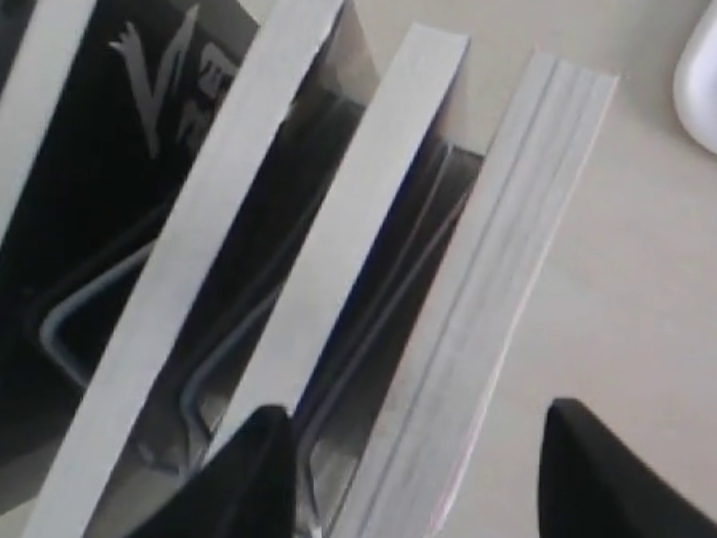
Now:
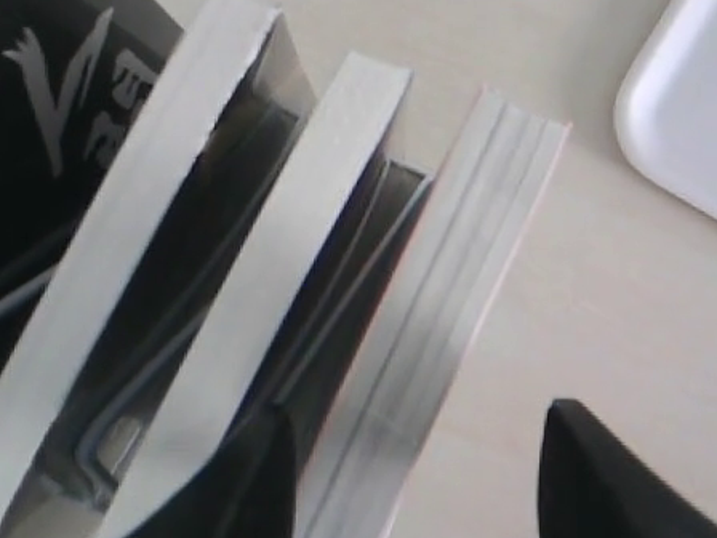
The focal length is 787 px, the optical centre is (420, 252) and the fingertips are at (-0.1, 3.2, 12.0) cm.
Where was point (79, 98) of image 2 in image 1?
[171, 87]
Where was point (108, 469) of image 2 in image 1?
[207, 426]
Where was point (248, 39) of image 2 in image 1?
[322, 17]
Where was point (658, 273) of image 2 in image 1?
out of view
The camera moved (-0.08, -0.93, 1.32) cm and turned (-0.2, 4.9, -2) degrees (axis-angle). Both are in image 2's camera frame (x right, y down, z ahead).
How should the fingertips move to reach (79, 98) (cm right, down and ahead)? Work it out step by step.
Match in image 1: (171, 87)
Lens distortion: small
Without the rotation = (171, 87) rotated by (0.2, -4.9, 2) degrees = (101, 69)
Disparity in y = 69 - 98 = -29 px
Pixels from centre = 69 - 252 = -183 px
Depth = (focal length · move down - pixels from centre · move ahead) / disparity = (787 · (-0.93) - (-183) · 1.32) / (-29) = (-731.91 - (-241.56)) / (-29) = -490.35 / (-29) = 16.9 cm
Right of the camera = (x - centre x) · depth / focal length = (79 - 420) · 16.9 / 787 = -7.3 cm
Down from the camera = (y - centre y) · depth / focal length = (98 - 252) · 16.9 / 787 = -3.3 cm
From the fingertips = (right, down, depth) - fingertips = (-7.3, -3.3, 16.9) - (-0.1, 3.2, 12.0) = (-7.2, -6.5, 4.9) cm
Between the fingers? no
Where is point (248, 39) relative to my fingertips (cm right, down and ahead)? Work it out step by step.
Match in image 1: (322, 17)
Lens distortion: small
Without the rotation = (322, 17) rotated by (0.2, -4.9, 2) degrees = (261, 6)
Disparity in y = 6 - 39 = -33 px
Pixels from centre = 6 - 252 = -246 px
Depth = (focal length · move down - pixels from centre · move ahead) / disparity = (787 · (-0.93) - (-246) · 1.32) / (-33) = (-731.91 - (-324.72)) / (-33) = -407.19 / (-33) = 12.3 cm
Right of the camera = (x - centre x) · depth / focal length = (248 - 420) · 12.3 / 787 = -2.7 cm
Down from the camera = (y - centre y) · depth / focal length = (39 - 252) · 12.3 / 787 = -3.3 cm
From the fingertips = (right, down, depth) - fingertips = (-2.7, -3.3, 12.3) - (-0.1, 3.2, 12.0) = (-2.6, -6.5, 0.3) cm
Between the fingers? no
